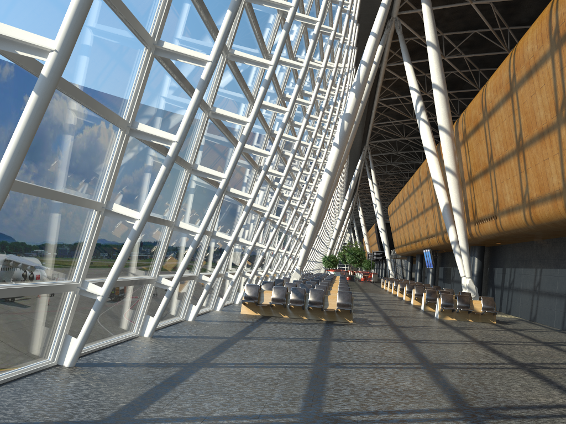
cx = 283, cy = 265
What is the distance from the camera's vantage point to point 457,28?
103 feet

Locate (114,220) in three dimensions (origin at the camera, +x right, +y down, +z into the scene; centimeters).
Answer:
(-243, -65, 702)

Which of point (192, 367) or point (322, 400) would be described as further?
point (192, 367)

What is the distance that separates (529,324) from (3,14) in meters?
17.4

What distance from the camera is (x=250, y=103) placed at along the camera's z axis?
11715 millimetres

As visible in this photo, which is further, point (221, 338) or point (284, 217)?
point (284, 217)

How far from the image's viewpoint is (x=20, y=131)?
12.1 feet

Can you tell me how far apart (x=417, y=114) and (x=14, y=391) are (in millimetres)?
22560

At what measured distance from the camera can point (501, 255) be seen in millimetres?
22179

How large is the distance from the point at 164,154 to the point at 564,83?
9115 mm

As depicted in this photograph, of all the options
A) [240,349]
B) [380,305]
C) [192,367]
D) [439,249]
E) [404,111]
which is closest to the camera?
[192,367]

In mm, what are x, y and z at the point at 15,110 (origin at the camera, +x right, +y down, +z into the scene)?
(-2476, -1427, 4506)

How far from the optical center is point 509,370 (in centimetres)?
836

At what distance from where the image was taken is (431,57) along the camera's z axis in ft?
63.4

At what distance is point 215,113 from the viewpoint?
9097mm

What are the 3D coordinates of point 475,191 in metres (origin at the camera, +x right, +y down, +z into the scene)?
(7.53, -2.87, 19.10)

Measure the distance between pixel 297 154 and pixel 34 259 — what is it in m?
16.6

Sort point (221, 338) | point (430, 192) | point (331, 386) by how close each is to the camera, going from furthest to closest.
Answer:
1. point (430, 192)
2. point (221, 338)
3. point (331, 386)

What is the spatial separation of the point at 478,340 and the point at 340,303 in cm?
379

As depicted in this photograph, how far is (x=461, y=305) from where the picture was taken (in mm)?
16648

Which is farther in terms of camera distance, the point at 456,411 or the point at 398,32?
the point at 398,32

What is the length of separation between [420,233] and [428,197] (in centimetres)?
514

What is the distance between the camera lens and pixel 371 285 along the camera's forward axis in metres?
45.0
